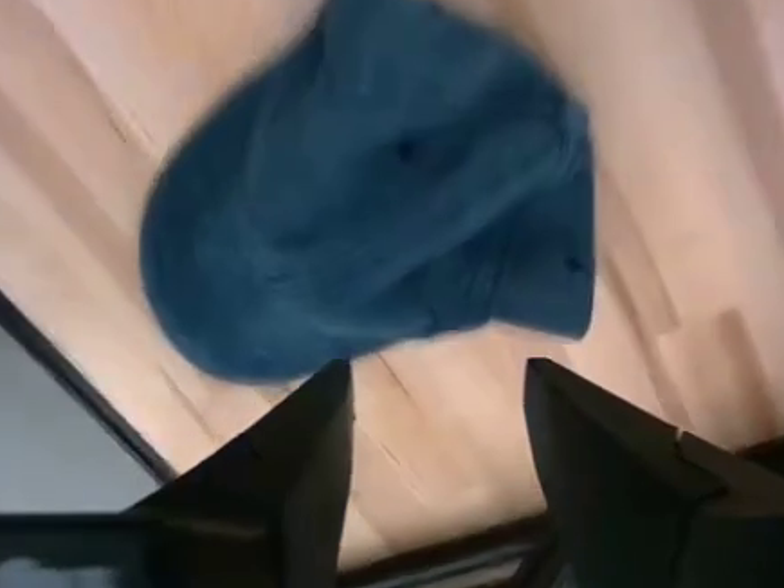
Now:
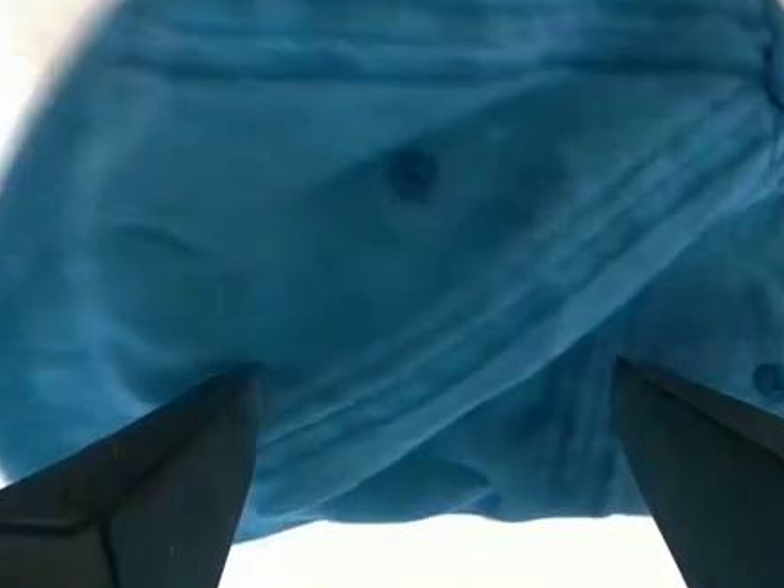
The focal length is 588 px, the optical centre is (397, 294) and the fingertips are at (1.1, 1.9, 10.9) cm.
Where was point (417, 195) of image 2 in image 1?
[408, 159]
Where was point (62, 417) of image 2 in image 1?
[215, 279]
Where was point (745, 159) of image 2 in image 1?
[547, 152]
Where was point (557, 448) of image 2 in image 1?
[468, 287]
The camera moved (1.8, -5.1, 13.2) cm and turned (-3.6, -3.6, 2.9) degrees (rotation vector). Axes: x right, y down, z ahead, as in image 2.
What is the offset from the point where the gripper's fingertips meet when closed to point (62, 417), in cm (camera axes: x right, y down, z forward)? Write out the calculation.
Same point in image 1: (215, 279)
Lens distortion: small
With the camera's turn undone = (215, 279) rotated by (3.6, 3.6, -2.9) degrees = (253, 251)
Disparity in x = 253 - 62 = 191 px
Pixels from centre = 253 - 397 = -144 px
Depth = (focal length * move right - pixels from centre * move ahead) / disparity = (588 * 1.8 - (-144) * 13.2) / 191 = (1058.4 - (-1900.8)) / 191 = 2959.2 / 191 = 15.5 cm
Right of the camera = (x - centre x) * depth / focal length = (62 - 397) * 15.5 / 588 = -8.8 cm
Down from the camera = (y - centre y) * depth / focal length = (417 - 294) * 15.5 / 588 = 3.2 cm
From the fingertips = (right, down, depth) - fingertips = (-8.8, 3.2, 15.5) - (1.1, 1.9, 10.9) = (-9.9, 1.3, 4.6) cm
Between the fingers? no
